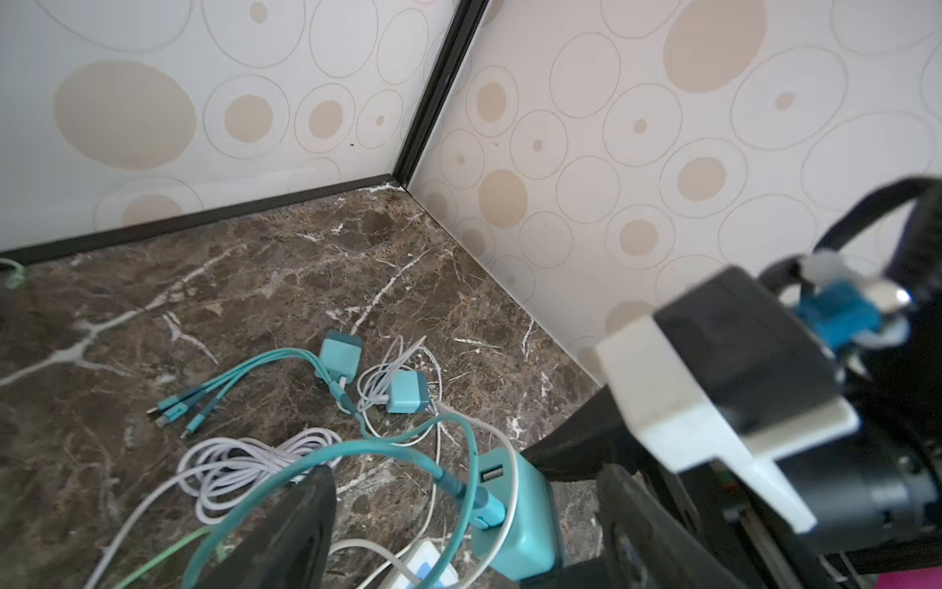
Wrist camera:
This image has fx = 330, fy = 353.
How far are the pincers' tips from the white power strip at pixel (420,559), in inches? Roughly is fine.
About 10 inches.
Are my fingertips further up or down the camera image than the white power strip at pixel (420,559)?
The fingertips are further up in the camera image.
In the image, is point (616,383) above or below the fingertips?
Point (616,383) appears above the fingertips in the image.
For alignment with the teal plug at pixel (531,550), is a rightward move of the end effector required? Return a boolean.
True
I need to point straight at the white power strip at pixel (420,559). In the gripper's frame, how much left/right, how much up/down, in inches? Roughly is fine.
Move the gripper 2 inches to the left and 9 inches down.
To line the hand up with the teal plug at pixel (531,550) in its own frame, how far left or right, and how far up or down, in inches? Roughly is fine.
To line the gripper up with the teal plug at pixel (531,550) in its own frame, it should move 1 inch to the right and 2 inches down.
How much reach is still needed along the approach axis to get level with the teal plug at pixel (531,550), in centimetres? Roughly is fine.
About 1 centimetre.
